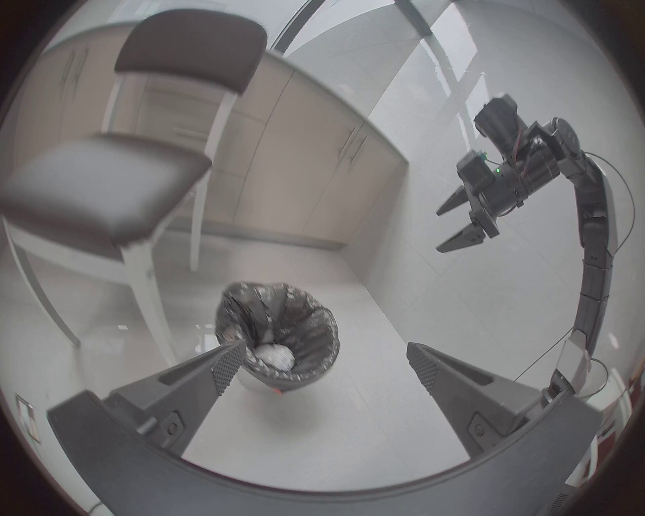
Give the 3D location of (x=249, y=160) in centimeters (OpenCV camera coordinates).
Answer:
(-27.7, -37.3, 57.9)

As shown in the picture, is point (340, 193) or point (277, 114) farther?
point (340, 193)

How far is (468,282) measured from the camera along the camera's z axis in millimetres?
655

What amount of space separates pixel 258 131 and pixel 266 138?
0.139 feet

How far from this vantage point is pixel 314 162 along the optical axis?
70.2 cm

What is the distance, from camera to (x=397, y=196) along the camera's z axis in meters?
0.96

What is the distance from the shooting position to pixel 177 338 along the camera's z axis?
0.38 m

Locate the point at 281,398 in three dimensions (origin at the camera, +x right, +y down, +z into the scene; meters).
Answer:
(-0.117, 0.406, 0.408)

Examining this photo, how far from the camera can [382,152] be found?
79.6cm

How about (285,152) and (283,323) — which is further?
(285,152)

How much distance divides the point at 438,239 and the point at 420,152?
0.53 meters

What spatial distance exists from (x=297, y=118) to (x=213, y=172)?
0.38 metres

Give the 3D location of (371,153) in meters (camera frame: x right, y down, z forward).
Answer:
(0.246, -0.530, 0.779)

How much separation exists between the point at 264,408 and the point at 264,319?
276 millimetres

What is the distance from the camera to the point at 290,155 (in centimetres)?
63.5

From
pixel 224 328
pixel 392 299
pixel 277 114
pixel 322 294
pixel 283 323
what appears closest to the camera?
pixel 224 328

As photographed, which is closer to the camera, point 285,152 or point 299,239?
point 285,152

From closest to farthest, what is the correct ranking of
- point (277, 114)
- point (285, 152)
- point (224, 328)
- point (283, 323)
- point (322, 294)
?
point (224, 328), point (283, 323), point (277, 114), point (285, 152), point (322, 294)

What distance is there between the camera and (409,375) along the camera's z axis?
0.68 m

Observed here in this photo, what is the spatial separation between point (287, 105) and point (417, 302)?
1070 millimetres

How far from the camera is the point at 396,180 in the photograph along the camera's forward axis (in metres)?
0.96

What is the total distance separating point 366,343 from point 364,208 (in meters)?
0.76

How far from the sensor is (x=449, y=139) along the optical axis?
2.287ft
